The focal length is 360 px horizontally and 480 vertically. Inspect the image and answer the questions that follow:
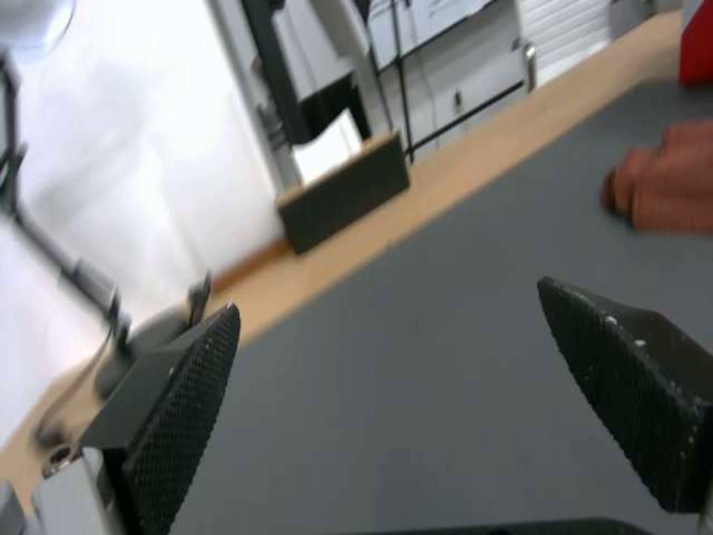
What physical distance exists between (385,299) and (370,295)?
26mm

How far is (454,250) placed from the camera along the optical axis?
17.73 inches

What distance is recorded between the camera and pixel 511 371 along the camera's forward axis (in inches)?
12.21

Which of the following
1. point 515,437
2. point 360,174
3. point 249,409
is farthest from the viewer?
point 360,174

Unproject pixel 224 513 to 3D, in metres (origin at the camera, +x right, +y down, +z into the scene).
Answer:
(-0.116, 0.162, 0.314)

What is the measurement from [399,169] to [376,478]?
1.415 ft

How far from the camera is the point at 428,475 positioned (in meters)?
0.281

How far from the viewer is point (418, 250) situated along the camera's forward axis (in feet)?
1.571

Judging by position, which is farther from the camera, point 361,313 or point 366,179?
point 366,179

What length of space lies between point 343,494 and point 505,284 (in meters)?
0.224

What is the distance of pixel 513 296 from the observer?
363 millimetres

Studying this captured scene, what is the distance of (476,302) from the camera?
14.95 inches

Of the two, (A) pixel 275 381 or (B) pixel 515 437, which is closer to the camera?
(B) pixel 515 437

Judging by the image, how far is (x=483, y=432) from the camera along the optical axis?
28.9cm

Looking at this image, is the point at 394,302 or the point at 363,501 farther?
the point at 394,302

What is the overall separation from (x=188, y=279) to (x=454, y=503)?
0.610m

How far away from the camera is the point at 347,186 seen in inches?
24.45

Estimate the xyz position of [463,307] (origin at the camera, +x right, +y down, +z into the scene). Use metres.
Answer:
(0.113, 0.032, 0.385)

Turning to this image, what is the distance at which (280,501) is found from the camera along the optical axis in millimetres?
305

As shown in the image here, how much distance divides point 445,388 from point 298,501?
14.7 centimetres

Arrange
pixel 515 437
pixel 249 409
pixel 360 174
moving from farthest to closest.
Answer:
pixel 360 174
pixel 249 409
pixel 515 437

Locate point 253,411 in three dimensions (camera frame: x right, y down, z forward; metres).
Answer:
(-0.112, 0.118, 0.392)
